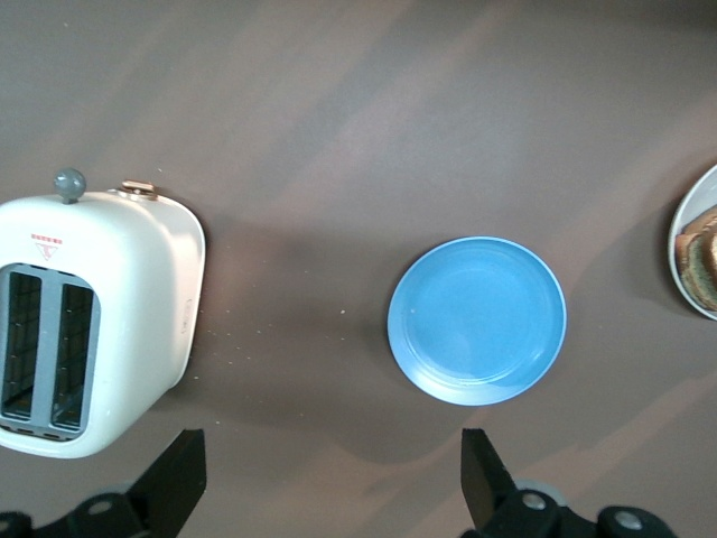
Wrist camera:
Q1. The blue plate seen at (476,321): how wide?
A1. Maybe 8.0 inches.

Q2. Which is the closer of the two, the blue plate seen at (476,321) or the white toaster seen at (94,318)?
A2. It's the white toaster.

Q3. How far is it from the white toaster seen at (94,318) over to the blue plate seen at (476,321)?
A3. They're about 15.2 inches apart.

